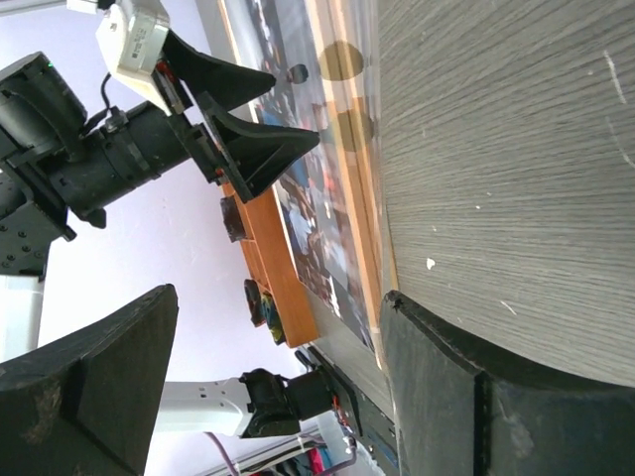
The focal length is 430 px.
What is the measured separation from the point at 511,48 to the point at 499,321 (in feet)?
0.421

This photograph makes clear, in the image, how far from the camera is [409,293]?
31.1 centimetres

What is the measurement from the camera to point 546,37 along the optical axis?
0.149 m

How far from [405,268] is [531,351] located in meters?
0.109

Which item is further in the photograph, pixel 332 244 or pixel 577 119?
pixel 332 244

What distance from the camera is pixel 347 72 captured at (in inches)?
10.77

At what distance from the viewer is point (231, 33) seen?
55.4 centimetres

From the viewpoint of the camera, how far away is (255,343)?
3.045ft

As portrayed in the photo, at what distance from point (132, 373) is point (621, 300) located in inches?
6.26

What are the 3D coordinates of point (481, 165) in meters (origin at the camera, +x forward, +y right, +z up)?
(0.198, 0.073, 0.033)

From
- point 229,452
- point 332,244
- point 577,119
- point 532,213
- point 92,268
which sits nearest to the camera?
point 577,119

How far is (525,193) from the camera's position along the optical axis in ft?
0.589

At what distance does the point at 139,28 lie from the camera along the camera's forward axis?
0.848 ft

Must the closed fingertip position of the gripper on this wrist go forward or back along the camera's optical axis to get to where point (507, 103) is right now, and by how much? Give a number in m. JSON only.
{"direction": "forward", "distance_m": 0.025}

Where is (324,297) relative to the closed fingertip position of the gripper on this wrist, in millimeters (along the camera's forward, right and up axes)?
(383, 22, -54)

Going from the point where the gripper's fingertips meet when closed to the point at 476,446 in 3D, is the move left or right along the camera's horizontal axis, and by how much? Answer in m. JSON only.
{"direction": "right", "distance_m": 0.042}

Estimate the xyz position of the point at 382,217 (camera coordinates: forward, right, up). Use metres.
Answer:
(0.306, 0.045, 0.014)

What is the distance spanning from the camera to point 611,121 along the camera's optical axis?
0.138m

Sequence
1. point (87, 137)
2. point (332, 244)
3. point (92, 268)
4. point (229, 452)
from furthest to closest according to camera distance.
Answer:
point (229, 452) → point (92, 268) → point (332, 244) → point (87, 137)

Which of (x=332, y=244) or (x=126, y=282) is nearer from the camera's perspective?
(x=332, y=244)

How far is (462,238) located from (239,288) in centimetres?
72.7

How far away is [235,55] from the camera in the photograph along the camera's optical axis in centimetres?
56.2

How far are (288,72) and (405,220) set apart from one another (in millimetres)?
203

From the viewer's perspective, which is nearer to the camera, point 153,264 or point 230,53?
point 230,53

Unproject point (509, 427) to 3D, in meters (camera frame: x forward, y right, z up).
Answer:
(0.065, 0.028, -0.028)

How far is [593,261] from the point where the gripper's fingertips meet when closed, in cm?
11.3

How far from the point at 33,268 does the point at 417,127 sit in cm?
31.6
